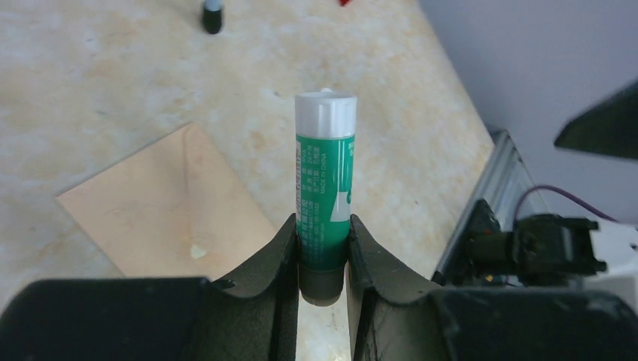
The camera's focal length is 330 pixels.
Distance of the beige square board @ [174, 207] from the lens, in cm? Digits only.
25.3
